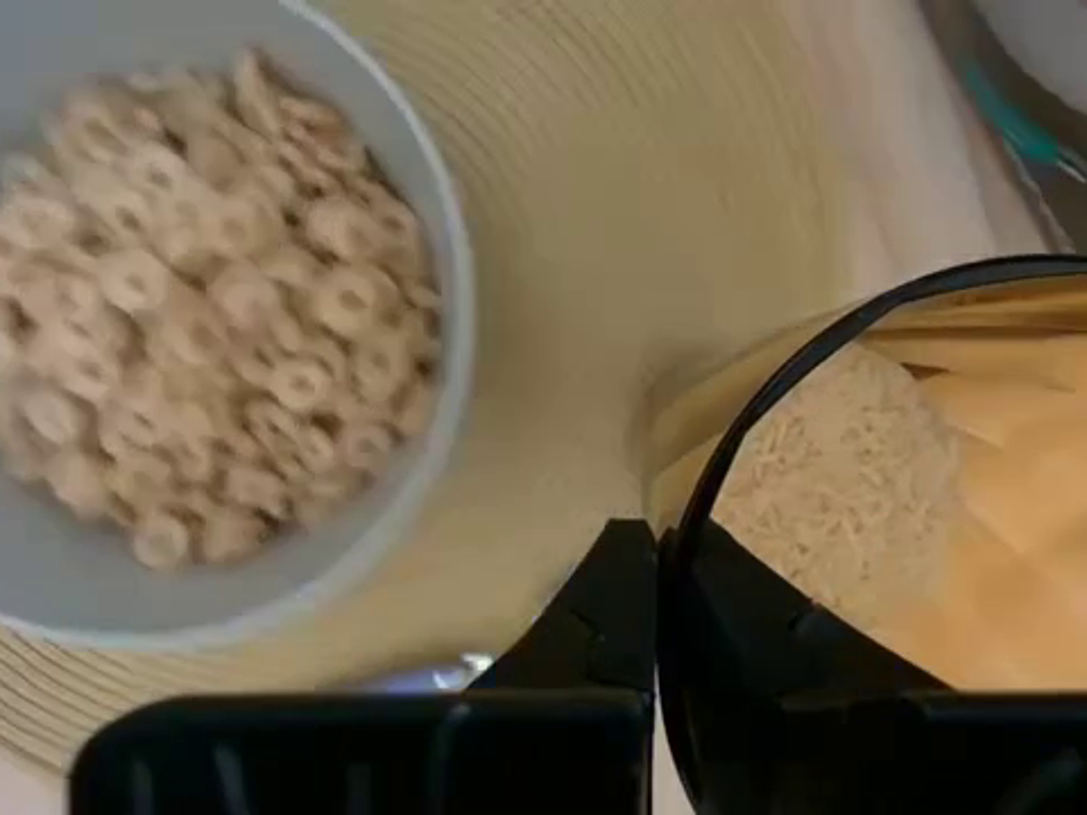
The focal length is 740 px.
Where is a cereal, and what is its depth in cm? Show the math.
Position in the image: (189, 320)
Endpoints: (27, 481), (364, 145)
Apparent span = sqrt((364 - 27)^2 + (481 - 145)^2) = 476 px
Real span: about 13.0 cm
Depth = focal length * real span / apparent span = 740 * 13.0 / 476 = 20.2 cm
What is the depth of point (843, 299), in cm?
25.3
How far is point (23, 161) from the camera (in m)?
0.199
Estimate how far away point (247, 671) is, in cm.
24.7
